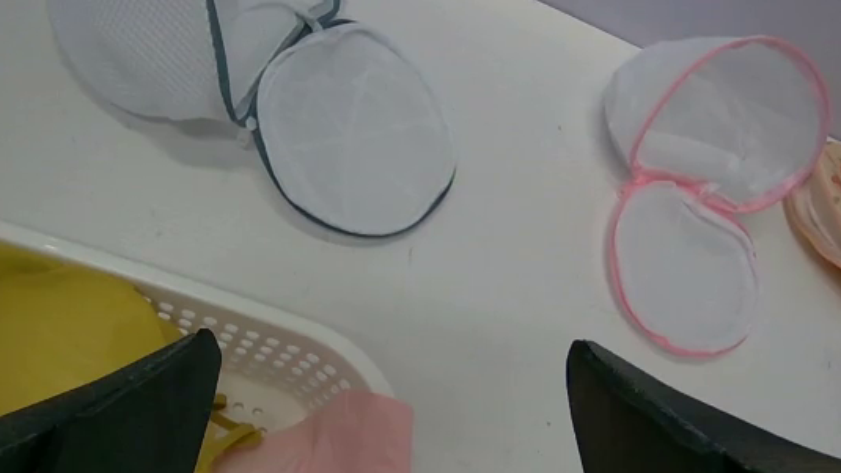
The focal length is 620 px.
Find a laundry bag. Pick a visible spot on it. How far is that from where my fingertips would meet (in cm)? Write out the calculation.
Where the fingertips would meet: pixel (391, 350), depth ≈ 14.9 cm
Laundry bag: pixel (717, 120), depth ≈ 53.5 cm
Ahead = object depth − fingertip depth = 53.5 − 14.9 = 38.6 cm
Right of the fingertips ≈ 27.0 cm
Down from the fingertips ≈ -15.5 cm
Distance = √(ahead² + right² + down²) = √(38.6² + 27.0² + (-15.5)²) = 49.6 cm
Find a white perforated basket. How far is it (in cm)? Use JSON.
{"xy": [286, 363], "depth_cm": 35.5}
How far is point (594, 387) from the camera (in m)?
0.128
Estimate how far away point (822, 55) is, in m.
0.620
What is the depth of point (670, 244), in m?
0.548
